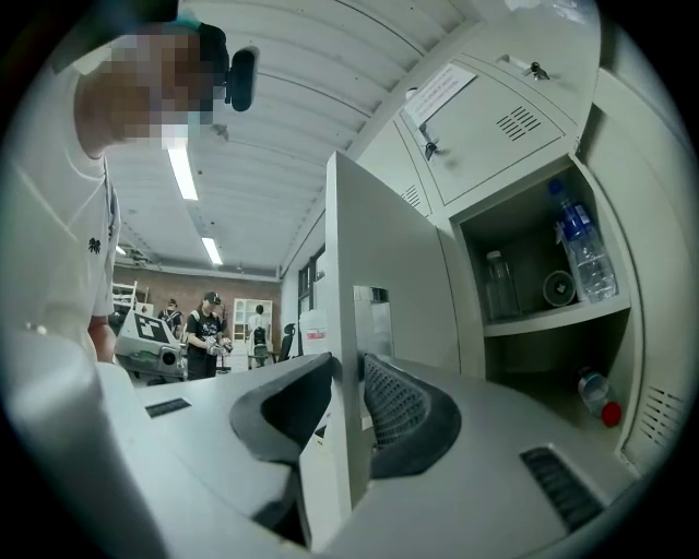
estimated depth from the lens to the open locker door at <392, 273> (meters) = 0.15
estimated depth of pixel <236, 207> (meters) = 2.18
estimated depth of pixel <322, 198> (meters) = 2.11
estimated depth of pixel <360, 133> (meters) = 1.32
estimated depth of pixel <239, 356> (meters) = 3.44
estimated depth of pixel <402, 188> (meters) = 0.40
